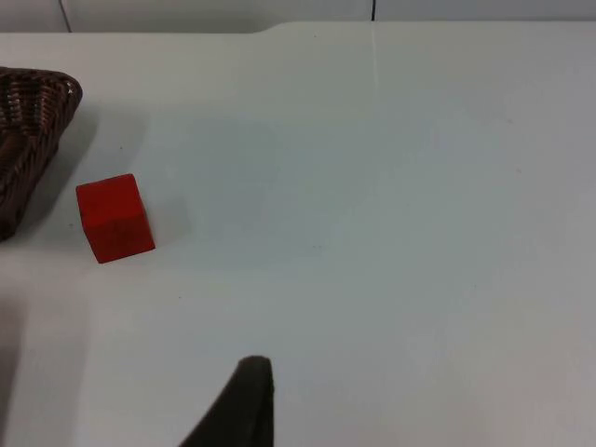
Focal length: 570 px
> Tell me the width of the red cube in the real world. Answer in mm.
48 mm
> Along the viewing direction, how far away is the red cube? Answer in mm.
462 mm
